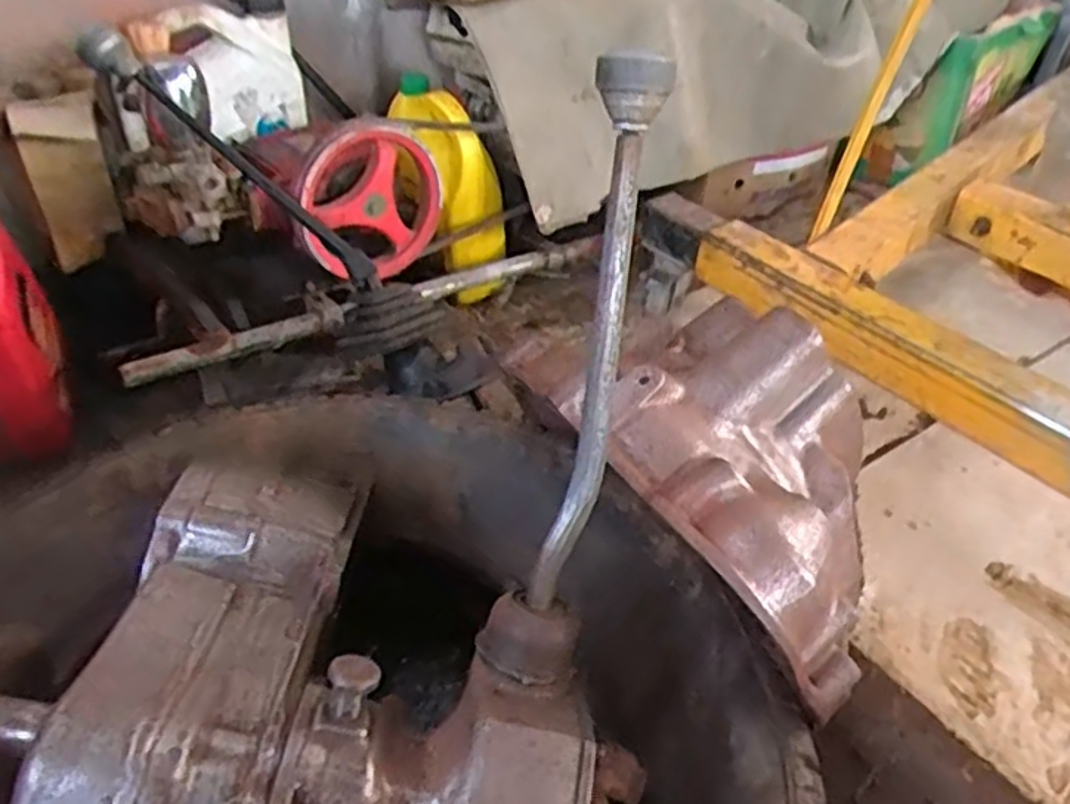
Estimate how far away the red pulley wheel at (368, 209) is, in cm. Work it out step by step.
Edge pixels: (382, 119), (382, 279)
True size ≈ 19.3 cm
Size in pixels = 279 − 119 = 160 px
Focal length ≈ 840 px
Distance from the camera = focal length × true size / size in pixels = 840 × 19.3 / 160 = 101.3 cm
